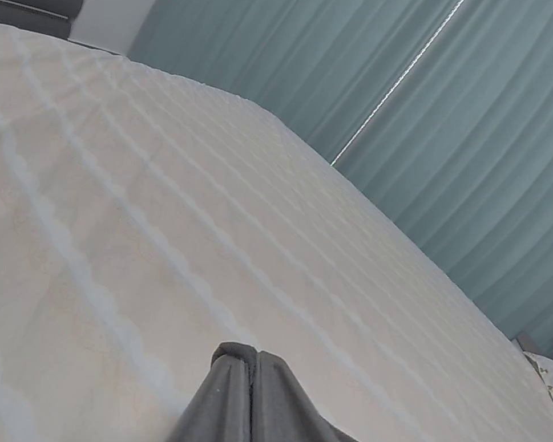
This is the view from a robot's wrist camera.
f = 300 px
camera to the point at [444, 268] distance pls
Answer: 1.35 meters
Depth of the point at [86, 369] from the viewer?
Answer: 0.13 meters
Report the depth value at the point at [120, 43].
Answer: 1.67 meters
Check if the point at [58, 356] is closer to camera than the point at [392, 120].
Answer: yes
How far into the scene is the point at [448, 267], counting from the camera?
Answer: 1.35 meters
